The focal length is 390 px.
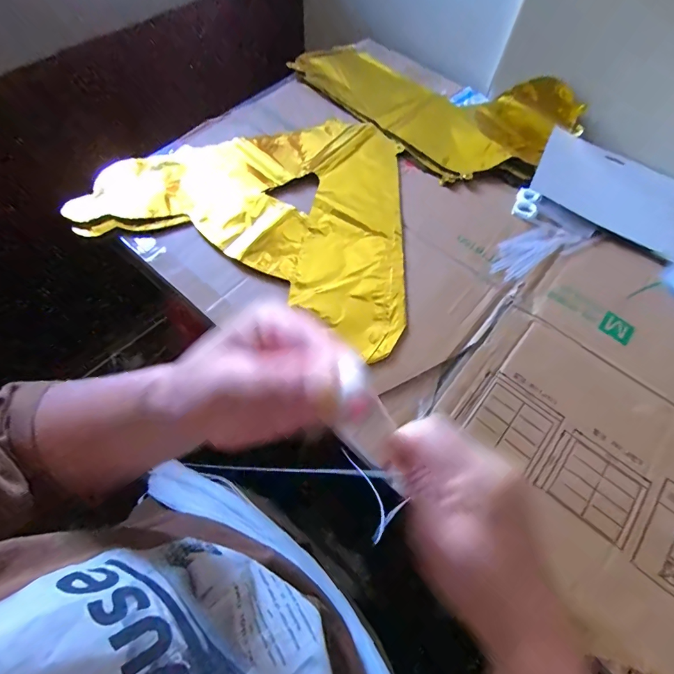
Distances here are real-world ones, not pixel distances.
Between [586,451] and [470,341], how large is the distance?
14.8cm

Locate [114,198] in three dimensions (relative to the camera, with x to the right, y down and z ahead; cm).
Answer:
(-28.0, -17.4, 48.8)

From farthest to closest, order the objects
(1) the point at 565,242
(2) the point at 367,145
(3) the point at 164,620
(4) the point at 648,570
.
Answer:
(2) the point at 367,145 > (1) the point at 565,242 > (4) the point at 648,570 > (3) the point at 164,620

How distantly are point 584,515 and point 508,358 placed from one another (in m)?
0.156

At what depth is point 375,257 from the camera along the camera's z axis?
1.492ft

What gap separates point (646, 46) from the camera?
546 millimetres

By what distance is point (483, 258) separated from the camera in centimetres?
47.1

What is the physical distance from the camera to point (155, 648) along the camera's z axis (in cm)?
20.2

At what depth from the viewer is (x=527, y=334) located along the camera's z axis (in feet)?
1.392

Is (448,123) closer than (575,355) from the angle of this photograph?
No

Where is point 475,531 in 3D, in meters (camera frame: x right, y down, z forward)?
(0.067, 0.095, 0.189)

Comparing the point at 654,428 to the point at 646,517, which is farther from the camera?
the point at 654,428

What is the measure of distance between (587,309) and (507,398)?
0.160 meters

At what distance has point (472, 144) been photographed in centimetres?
55.4

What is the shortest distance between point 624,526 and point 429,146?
513 millimetres

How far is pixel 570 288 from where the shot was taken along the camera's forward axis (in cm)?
46.0

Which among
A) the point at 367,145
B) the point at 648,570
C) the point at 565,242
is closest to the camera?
the point at 648,570

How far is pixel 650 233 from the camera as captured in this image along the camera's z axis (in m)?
0.498

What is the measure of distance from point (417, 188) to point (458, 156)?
8.8cm

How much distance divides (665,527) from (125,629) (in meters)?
0.424

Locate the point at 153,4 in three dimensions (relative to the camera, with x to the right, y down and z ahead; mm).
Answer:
(-313, -566, 661)

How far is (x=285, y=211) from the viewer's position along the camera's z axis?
475 mm

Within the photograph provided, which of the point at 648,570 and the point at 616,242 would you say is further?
the point at 616,242
